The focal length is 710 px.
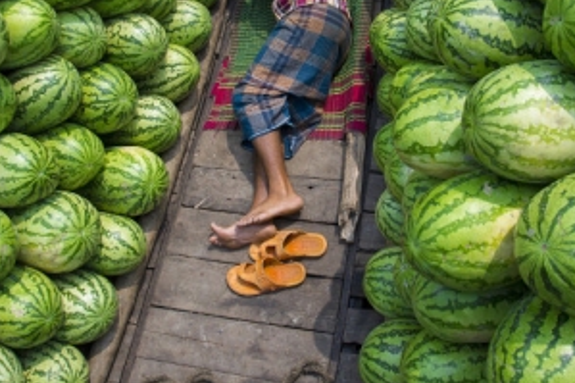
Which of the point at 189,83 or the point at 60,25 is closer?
the point at 60,25

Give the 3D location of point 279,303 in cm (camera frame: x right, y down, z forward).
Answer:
(-3, 51, 336)

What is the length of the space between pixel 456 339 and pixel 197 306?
160 centimetres

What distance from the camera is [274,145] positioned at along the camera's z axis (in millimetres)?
3788

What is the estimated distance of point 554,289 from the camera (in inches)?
61.9

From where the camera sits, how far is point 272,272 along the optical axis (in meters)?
3.44

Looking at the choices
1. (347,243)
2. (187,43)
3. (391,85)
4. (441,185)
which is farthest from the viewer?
(187,43)

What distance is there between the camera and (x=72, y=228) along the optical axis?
3.00m

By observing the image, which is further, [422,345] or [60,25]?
[60,25]

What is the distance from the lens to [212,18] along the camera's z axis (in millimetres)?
4521

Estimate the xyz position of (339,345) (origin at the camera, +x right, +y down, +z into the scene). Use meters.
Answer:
(0.22, 0.65, 3.10)

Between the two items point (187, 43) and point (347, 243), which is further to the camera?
point (187, 43)

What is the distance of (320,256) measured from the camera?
349cm

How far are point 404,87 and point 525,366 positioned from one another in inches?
49.0

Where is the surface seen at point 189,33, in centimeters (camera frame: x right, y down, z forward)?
(-57, -93, 411)

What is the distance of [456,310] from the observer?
202cm

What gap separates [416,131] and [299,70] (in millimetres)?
2072

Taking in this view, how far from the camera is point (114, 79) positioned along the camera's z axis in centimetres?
340

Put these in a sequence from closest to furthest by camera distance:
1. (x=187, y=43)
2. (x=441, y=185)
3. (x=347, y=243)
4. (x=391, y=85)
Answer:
1. (x=441, y=185)
2. (x=391, y=85)
3. (x=347, y=243)
4. (x=187, y=43)

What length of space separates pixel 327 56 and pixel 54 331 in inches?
85.3

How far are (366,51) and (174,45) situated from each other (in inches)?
45.5

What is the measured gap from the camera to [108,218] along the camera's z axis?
339 cm

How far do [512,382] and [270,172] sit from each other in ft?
7.26
